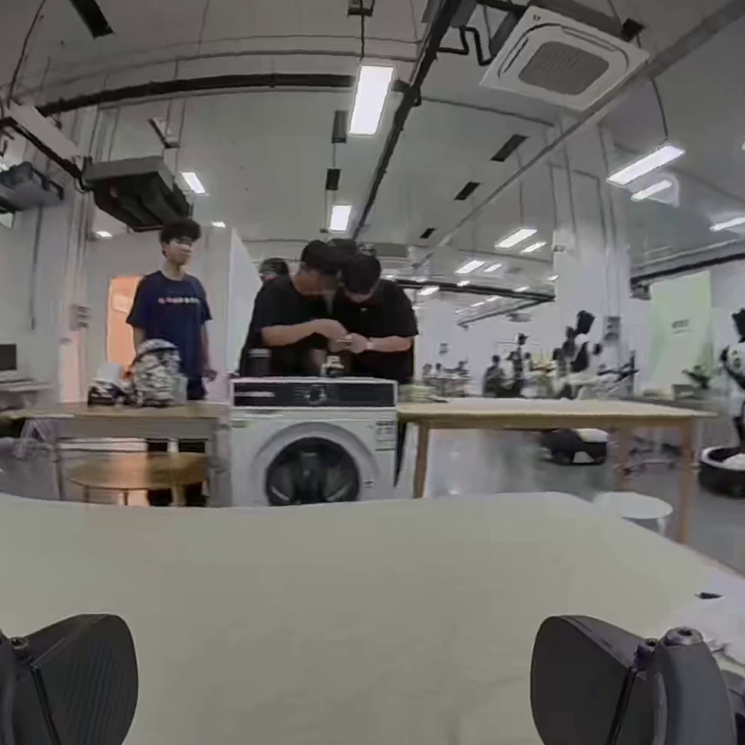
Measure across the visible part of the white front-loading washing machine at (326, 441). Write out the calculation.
Actual size ≈ 58.3 cm
Edges: (230, 441), (395, 441)
Apparent size = 395 − 230 = 165 px
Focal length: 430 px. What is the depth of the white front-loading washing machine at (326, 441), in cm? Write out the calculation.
Distance from the camera = focal length × actual size / apparent size = 430 × 58.3 / 165 = 151.9 cm
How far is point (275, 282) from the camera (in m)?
2.12
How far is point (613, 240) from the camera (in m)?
5.52
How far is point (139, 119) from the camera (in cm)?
544.1
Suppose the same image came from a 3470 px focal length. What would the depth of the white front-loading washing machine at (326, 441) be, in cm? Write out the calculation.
Distance from the camera = focal length × actual size / apparent size = 3470 × 58.3 / 165 = 1226.1 cm
